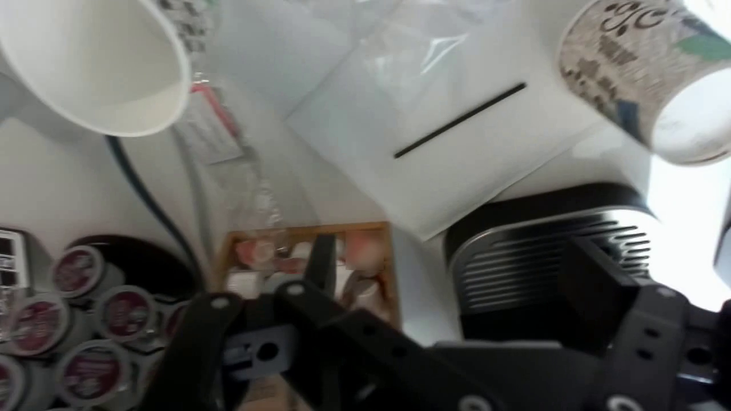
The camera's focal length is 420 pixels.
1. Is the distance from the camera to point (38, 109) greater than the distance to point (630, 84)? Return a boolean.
true
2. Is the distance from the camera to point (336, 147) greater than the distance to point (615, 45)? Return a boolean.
true
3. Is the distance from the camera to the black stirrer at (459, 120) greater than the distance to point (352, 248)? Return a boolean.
false
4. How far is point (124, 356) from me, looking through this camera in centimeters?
approx. 36.3 cm
